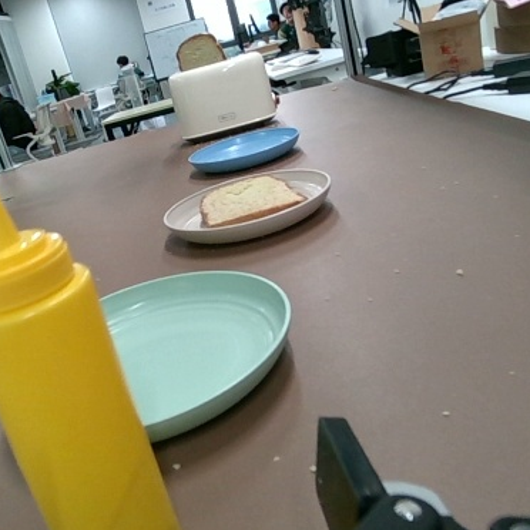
(1) Seen from the camera, does the mint-green plate near 194,345 appear farther or closer than the yellow squeeze bottle near 59,382?
Solution: farther
(2) The mint-green plate near 194,345 doesn't move. Which way, right or left, does the yellow squeeze bottle near 59,382 need to travel in the image to reach it?
Solution: right
